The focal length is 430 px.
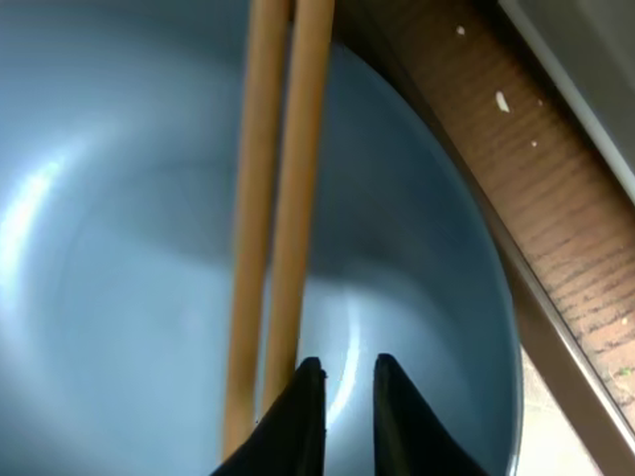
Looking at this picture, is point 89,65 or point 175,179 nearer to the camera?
point 89,65

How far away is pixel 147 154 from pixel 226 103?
3.7 cm

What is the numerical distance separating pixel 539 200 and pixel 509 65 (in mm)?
43

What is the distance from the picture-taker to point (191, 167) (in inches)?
6.00

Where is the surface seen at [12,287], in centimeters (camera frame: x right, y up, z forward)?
(-11.2, -1.8, 16.3)

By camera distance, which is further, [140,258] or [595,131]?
[140,258]

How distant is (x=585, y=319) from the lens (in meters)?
0.131

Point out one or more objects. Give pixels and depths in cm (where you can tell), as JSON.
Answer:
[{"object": "chopsticks", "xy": [259, 198]}, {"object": "plate", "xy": [93, 266], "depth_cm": 16.5}]

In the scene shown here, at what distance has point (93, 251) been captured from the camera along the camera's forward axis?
0.164 meters

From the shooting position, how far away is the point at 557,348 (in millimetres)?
132

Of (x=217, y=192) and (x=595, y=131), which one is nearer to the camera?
(x=595, y=131)

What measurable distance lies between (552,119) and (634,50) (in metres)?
0.057

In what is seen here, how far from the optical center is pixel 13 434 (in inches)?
6.41

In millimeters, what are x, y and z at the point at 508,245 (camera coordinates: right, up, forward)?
(62, -2, 135)

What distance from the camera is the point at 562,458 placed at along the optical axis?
136 mm

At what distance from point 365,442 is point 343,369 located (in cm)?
2.6

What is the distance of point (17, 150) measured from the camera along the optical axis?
0.469ft

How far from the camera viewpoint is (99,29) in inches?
4.56
